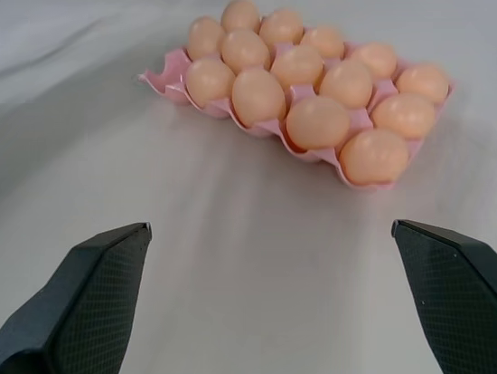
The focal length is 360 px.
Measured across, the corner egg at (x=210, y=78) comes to 0.036 metres.
